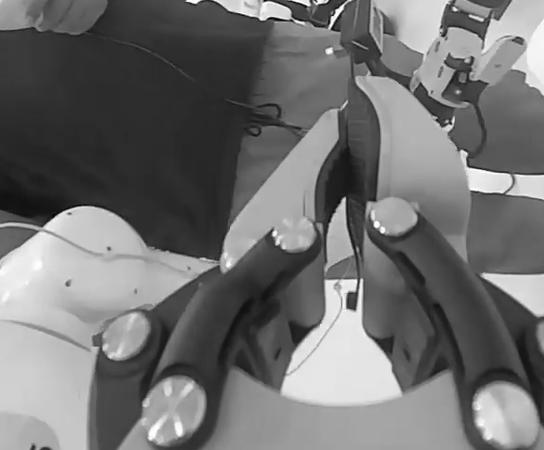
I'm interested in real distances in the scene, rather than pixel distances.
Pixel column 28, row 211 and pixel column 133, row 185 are 14.2 centimetres apart.
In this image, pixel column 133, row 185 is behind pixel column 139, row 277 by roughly 14.8 centimetres.
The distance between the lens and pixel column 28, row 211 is 65.2 centimetres.
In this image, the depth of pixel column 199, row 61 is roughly 66.4 centimetres.
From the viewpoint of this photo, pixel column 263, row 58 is 69.6 centimetres away.
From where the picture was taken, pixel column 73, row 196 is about 65.3 centimetres away.
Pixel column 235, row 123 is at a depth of 68.0 centimetres.
